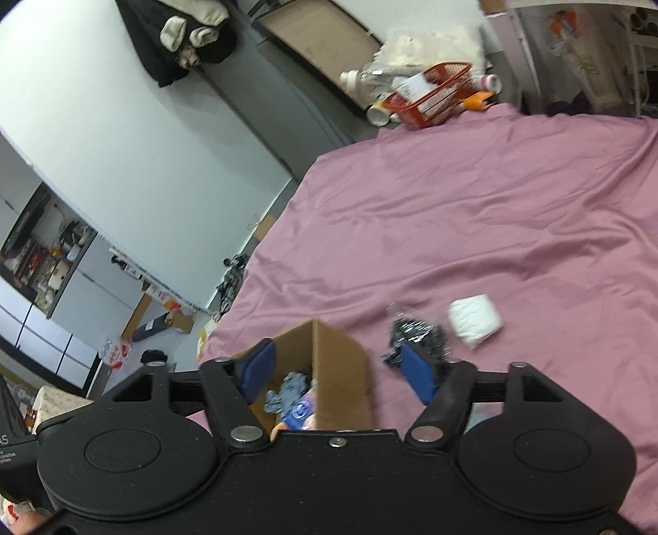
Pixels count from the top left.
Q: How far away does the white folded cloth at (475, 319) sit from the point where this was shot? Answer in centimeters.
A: 25.7 centimeters.
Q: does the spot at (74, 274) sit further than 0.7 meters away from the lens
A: Yes.
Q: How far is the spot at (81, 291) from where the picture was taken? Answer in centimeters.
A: 175.4 centimeters.
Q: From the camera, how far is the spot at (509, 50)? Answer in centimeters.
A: 38.2 centimeters.
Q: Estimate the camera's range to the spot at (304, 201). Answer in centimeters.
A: 63.0 centimeters.
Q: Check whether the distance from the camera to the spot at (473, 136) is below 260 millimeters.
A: No.
